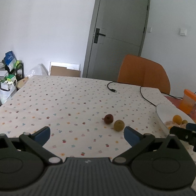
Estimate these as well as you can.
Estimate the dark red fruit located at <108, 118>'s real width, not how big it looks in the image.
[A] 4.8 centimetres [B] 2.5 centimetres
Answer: [B] 2.5 centimetres
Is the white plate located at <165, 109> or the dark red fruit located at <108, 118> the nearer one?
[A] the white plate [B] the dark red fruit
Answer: [B] the dark red fruit
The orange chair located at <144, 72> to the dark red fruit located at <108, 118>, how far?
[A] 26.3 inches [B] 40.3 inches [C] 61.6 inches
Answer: [A] 26.3 inches
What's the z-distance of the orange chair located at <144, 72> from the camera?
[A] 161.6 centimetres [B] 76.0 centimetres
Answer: [B] 76.0 centimetres
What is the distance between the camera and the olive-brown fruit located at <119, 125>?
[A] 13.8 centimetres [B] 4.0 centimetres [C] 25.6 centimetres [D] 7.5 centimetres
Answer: [C] 25.6 centimetres
